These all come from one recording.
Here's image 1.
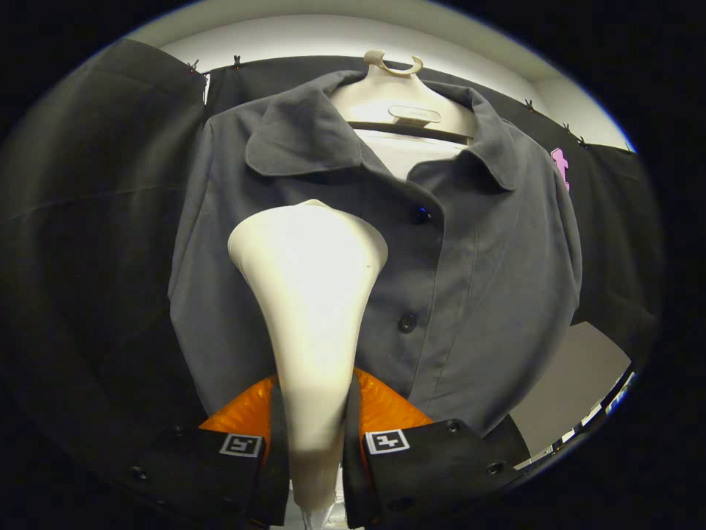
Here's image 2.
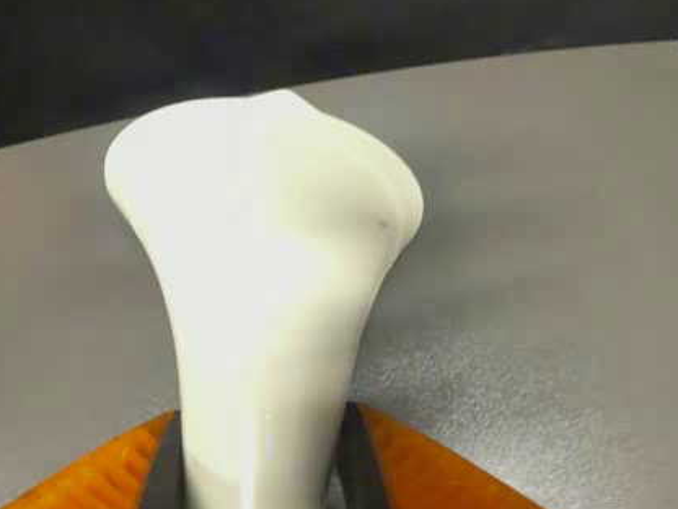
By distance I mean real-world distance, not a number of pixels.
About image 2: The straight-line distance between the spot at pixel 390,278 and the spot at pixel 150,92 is 27.7 in.
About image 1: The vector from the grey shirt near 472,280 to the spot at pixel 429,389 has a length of 5.3 in.
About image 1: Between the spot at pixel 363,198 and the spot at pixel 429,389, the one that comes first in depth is the spot at pixel 363,198.
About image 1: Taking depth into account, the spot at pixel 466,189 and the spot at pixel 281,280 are 6.8 in apart.
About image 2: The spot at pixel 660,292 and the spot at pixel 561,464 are 3.3 in apart.
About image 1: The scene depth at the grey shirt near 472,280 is 7.7 in.
